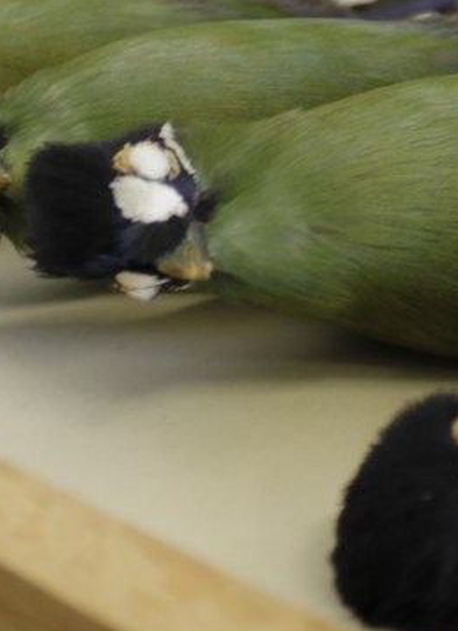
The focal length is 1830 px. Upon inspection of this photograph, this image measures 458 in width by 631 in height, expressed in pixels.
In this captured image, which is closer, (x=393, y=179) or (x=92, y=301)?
(x=393, y=179)

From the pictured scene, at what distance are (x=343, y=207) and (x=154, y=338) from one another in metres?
0.12

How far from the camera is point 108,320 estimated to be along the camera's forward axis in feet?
2.21

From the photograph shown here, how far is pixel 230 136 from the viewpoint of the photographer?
587 millimetres

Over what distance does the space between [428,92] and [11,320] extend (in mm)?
180

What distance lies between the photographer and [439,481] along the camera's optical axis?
1.41ft

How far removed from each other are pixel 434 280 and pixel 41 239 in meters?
0.12

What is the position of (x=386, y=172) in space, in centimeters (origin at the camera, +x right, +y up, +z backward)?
(5, 4, -57)

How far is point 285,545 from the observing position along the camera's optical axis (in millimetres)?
496

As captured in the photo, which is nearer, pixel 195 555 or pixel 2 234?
pixel 195 555

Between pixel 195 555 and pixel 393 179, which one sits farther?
pixel 393 179

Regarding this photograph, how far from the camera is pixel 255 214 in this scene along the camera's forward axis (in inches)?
21.8

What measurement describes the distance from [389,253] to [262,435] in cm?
7

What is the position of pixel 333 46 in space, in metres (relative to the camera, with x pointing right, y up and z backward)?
(0.04, 0.10, -0.71)

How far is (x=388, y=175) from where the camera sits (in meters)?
0.57

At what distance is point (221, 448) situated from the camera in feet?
1.85

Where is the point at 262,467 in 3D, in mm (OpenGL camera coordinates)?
(10, -45, -548)

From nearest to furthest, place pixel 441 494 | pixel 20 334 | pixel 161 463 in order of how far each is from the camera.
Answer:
pixel 441 494 < pixel 161 463 < pixel 20 334

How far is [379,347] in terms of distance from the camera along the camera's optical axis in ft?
2.07

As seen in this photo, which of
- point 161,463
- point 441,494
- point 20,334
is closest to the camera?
point 441,494

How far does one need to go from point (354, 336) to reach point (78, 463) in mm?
128

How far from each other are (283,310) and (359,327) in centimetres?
3

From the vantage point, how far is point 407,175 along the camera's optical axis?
0.57 m
